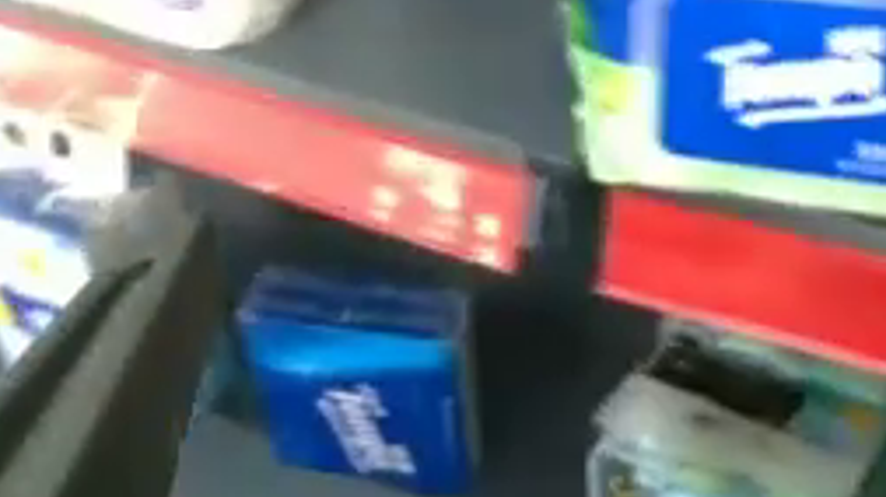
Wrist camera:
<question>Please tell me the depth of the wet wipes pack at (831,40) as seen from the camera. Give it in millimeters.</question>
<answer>372mm</answer>
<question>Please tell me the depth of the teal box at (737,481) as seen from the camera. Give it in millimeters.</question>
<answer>573mm</answer>
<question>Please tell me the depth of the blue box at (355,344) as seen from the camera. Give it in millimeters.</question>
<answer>734mm</answer>
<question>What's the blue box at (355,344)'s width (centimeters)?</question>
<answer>14.6cm</answer>
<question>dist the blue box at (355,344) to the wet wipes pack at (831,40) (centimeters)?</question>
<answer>44.0cm</answer>
